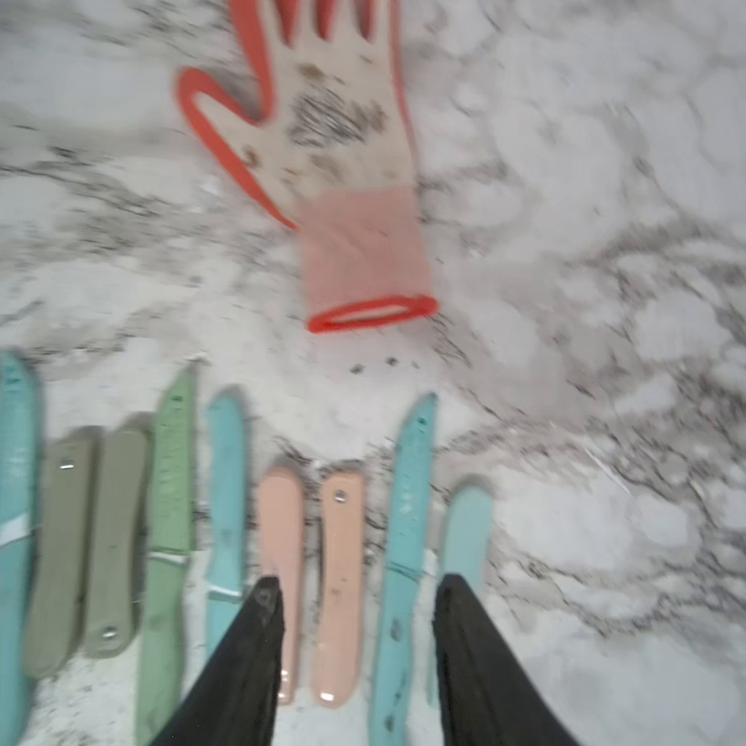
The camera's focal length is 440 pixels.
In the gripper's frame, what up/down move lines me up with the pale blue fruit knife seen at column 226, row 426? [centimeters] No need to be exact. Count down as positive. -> 4
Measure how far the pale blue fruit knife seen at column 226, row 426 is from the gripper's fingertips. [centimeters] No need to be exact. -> 14
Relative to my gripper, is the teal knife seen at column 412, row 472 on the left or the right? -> right
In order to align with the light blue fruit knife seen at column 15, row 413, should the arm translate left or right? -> left
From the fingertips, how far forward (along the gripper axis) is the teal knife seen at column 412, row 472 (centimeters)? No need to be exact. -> 11
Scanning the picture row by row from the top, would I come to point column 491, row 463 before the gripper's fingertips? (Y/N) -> Y
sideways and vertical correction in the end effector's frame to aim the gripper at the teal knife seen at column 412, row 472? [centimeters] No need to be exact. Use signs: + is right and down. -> [3, 6]
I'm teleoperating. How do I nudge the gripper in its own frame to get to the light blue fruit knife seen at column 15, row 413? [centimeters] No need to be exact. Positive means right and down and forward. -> [-17, 3, 12]
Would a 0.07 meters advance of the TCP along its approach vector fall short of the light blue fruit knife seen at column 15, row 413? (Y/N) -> Y
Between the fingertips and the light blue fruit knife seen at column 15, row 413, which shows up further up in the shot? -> the light blue fruit knife seen at column 15, row 413
